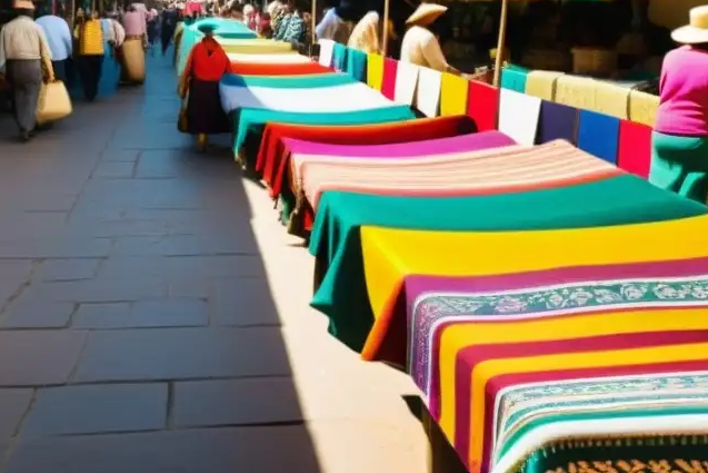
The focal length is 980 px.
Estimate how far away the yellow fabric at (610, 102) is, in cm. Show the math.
Edges: (612, 82), (612, 116)
Physical size: about 28.3 cm
Size in the image = 116 - 82 = 34 px
Depth = focal length * physical size / size in the image = 980 * 28.3 / 34 = 815.7 cm
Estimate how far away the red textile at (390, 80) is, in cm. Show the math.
Edges: (391, 58), (386, 97)
Physical size: about 36.3 cm
Size in the image = sqrt((391 - 386)^2 + (97 - 58)^2) = 39 px
Depth = focal length * physical size / size in the image = 980 * 36.3 / 39 = 912.2 cm
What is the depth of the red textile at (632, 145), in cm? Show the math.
Edges: (636, 122), (633, 173)
Physical size: about 30.0 cm
Size in the image = sqrt((636 - 633)^2 + (173 - 122)^2) = 51 px
Depth = focal length * physical size / size in the image = 980 * 30.0 / 51 = 576.5 cm
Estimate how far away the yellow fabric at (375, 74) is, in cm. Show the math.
Edges: (377, 54), (374, 88)
Physical size: about 34.1 cm
Size in the image = sqrt((377 - 374)^2 + (88 - 54)^2) = 34 px
Depth = focal length * physical size / size in the image = 980 * 34.1 / 34 = 982.9 cm
